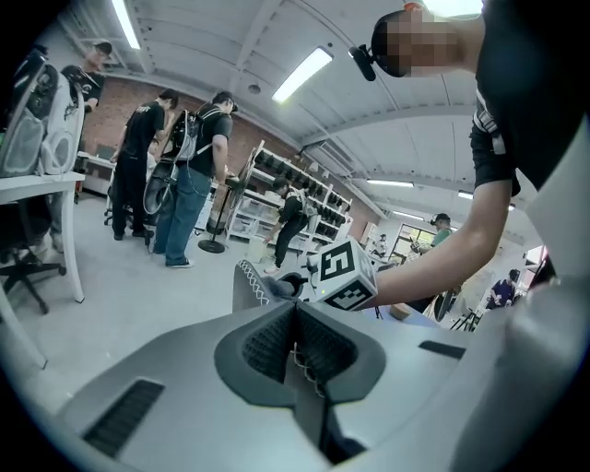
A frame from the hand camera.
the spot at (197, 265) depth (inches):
56.9
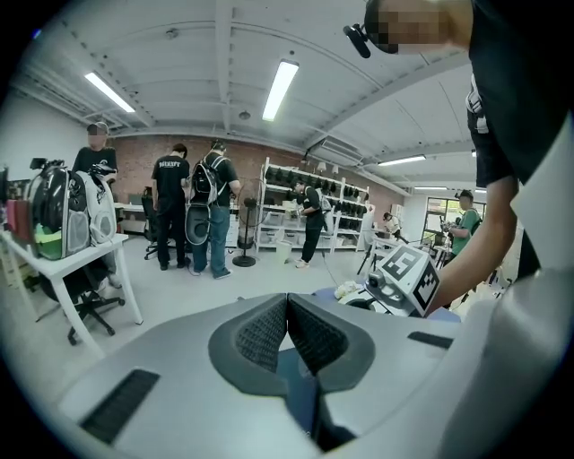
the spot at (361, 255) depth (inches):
145.7
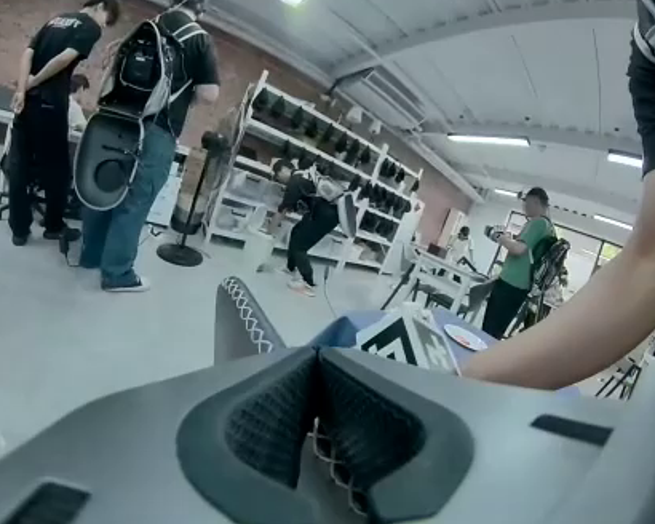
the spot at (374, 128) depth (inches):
128.4
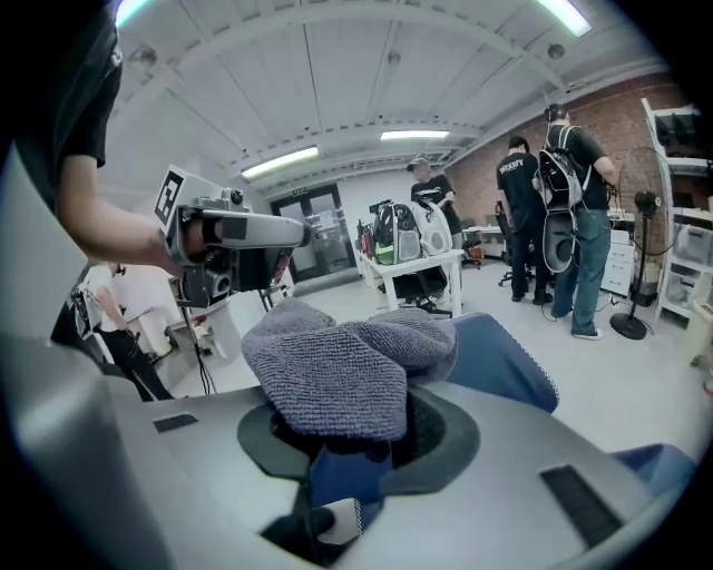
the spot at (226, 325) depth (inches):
76.9
